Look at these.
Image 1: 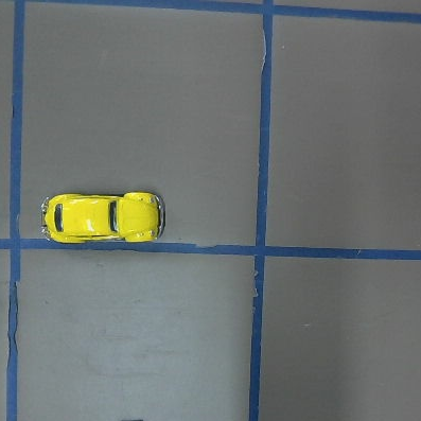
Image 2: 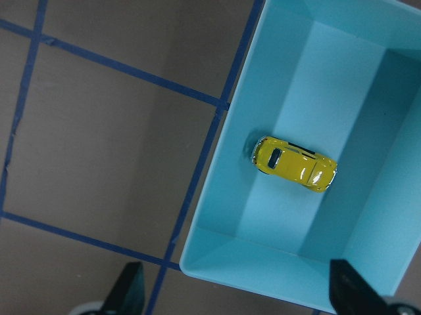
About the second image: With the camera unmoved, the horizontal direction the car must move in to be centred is left.
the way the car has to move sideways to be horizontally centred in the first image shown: right.
